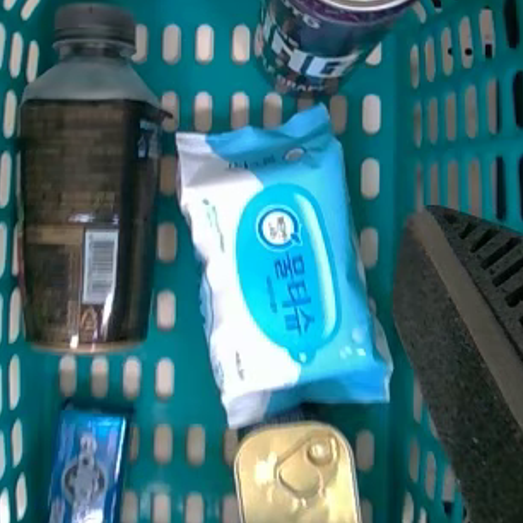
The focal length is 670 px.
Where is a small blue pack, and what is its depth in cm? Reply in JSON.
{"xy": [86, 484], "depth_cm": 34.0}
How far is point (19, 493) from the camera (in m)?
0.341
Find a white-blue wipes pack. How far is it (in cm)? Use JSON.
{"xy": [289, 272], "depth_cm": 30.9}
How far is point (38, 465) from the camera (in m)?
0.355
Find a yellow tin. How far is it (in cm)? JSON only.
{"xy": [303, 501], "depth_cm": 31.0}
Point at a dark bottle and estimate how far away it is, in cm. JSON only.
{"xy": [82, 195], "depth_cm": 30.1}
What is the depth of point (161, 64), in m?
0.371
